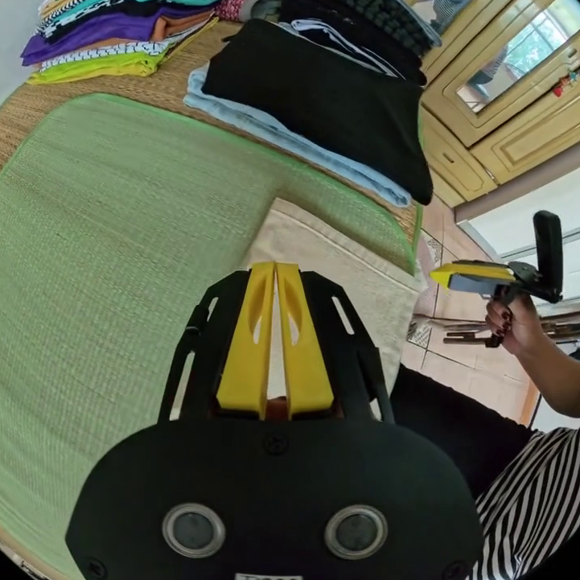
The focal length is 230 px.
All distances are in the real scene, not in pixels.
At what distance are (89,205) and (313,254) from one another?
1.104 ft

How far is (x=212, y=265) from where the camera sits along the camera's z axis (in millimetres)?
279

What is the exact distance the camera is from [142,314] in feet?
0.811

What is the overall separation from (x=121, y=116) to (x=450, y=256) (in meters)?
1.864

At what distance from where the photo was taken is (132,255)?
0.248 m

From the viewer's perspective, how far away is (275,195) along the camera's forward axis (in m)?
0.314

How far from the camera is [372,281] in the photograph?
34.2cm

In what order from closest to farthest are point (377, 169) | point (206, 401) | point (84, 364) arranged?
point (206, 401) → point (84, 364) → point (377, 169)

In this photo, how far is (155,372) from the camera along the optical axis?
0.244 metres

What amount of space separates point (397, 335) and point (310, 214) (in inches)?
9.22

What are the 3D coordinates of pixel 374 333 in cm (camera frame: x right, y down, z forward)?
(12.8, 6.6, 32.9)

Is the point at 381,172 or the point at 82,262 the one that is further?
the point at 381,172

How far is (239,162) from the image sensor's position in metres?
0.304

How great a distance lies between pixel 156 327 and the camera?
251mm

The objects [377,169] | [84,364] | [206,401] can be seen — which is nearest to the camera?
[206,401]

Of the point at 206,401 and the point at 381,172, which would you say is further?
the point at 381,172

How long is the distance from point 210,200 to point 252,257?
0.332ft

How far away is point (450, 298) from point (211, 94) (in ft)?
5.742

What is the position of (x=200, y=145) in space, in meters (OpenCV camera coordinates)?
(-0.136, -0.222, 0.289)

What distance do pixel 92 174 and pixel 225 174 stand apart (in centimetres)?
21.4

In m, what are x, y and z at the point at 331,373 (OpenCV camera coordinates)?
(0.014, 0.028, 0.073)

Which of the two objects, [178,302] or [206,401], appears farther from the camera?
[178,302]

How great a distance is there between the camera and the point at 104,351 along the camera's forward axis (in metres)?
0.226
